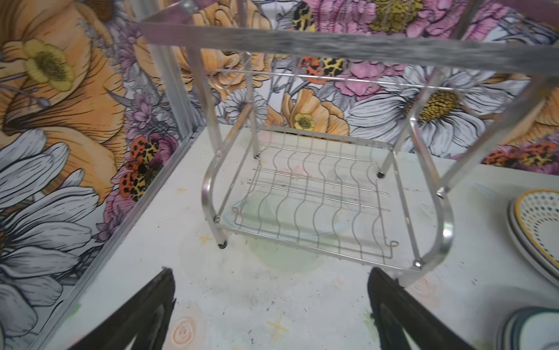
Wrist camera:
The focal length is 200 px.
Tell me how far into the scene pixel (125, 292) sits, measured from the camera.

From where the picture was taken, pixel (125, 292) is about 31.7 cm away.

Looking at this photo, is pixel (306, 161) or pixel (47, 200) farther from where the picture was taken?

Out of pixel (306, 161) and pixel (47, 200), the one further from the camera is pixel (306, 161).

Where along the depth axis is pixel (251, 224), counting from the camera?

In this image, the depth of pixel (251, 224) is roughly 39.3 cm.

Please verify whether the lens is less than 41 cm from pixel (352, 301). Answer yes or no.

yes

